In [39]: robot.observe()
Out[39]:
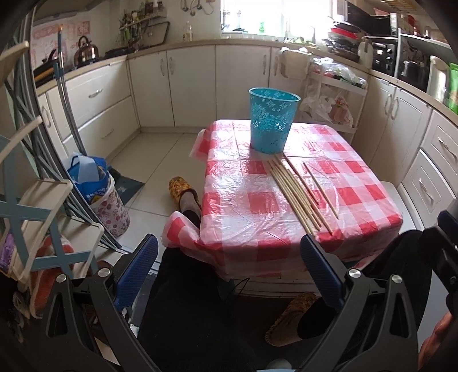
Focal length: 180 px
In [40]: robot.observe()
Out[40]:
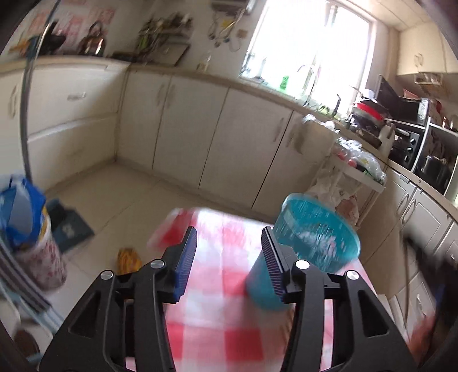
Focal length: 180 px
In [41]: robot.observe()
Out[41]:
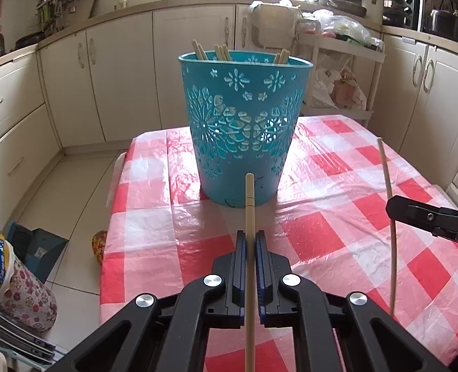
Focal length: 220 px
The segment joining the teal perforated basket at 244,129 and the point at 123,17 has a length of 1019 millimeters.
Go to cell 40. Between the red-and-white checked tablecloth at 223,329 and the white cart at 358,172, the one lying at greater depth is the white cart.
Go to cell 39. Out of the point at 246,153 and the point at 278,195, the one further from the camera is the point at 246,153.
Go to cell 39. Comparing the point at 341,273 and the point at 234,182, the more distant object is the point at 234,182.
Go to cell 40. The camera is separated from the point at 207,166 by 1085 millimeters.
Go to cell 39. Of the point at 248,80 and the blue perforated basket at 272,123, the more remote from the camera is the point at 248,80.
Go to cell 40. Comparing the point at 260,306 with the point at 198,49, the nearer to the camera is the point at 260,306.
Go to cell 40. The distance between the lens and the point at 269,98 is 848 millimeters.
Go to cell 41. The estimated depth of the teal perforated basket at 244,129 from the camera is 180 millimeters.
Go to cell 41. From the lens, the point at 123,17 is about 688 millimeters away.
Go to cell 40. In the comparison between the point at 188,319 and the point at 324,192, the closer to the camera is the point at 188,319.
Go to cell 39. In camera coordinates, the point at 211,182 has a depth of 376 millimeters.
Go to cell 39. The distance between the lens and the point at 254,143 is 475 millimeters.
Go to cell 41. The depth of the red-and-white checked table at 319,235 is 215 millimeters.
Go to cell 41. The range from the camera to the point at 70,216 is 790 millimeters.
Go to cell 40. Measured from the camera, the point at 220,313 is 206 millimeters away.
